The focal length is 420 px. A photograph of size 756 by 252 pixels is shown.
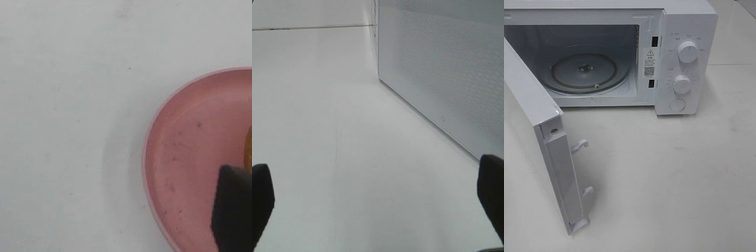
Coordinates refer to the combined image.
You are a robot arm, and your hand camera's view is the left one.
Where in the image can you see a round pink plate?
[201,147]

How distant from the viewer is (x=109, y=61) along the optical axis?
441 millimetres

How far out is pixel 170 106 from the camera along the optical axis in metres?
0.398

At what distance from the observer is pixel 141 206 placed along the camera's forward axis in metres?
0.365

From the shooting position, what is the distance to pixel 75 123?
15.84 inches

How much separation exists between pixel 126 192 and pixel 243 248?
26.4 centimetres

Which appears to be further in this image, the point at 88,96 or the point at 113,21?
the point at 113,21

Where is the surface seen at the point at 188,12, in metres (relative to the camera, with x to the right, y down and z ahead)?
(0.071, -0.130, 0.482)

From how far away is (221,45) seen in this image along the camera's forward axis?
0.458 metres

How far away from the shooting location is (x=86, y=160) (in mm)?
383

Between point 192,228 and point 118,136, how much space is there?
4.10 inches

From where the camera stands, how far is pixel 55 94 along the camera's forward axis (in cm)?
41.8

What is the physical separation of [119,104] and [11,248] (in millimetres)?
163

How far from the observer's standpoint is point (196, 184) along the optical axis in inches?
14.58

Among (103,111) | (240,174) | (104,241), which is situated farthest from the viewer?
(103,111)

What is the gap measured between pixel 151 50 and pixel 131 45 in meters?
0.022

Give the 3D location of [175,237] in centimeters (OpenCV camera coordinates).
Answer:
(3.8, 8.5, 34.1)
